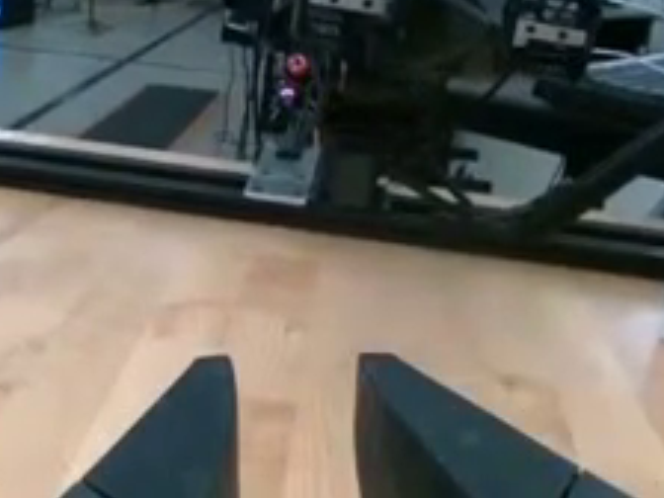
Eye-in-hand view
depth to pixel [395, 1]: 581 millimeters
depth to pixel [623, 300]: 720 millimeters
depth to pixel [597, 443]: 520 millimeters
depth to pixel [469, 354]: 599 millimeters
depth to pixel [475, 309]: 668 millimeters
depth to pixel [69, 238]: 682 millimeters
